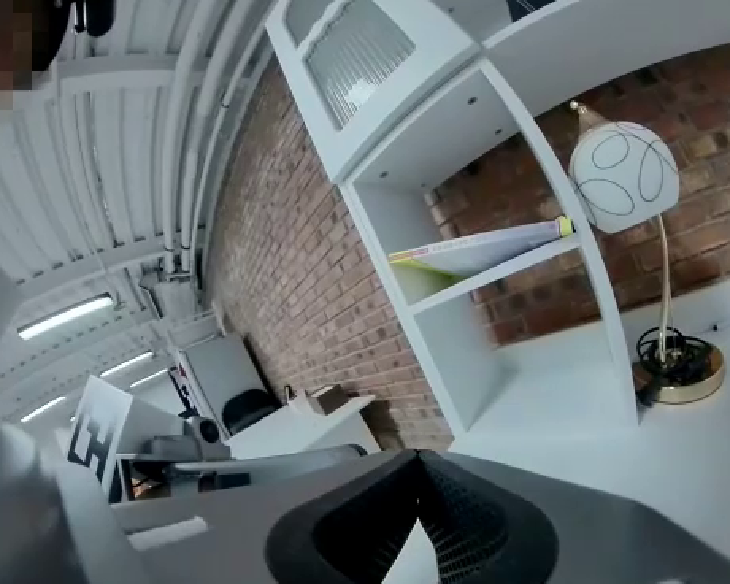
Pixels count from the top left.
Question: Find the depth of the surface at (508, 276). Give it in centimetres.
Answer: 51.5

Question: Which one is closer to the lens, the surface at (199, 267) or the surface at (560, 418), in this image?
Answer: surface at (560, 418)

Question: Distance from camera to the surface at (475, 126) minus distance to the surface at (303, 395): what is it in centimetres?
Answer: -120.1

